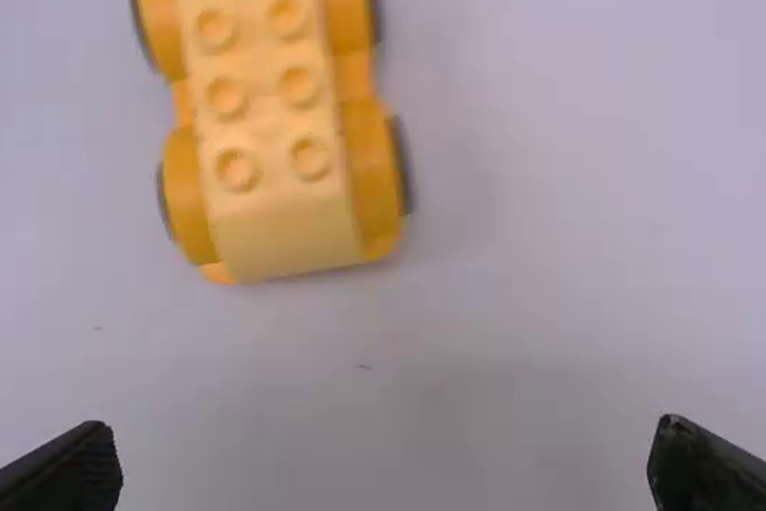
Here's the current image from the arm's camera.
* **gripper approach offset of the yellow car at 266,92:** 2.2 in
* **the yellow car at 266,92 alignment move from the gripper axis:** 1.0 in to the left and 2.0 in up
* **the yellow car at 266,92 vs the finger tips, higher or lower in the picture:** higher
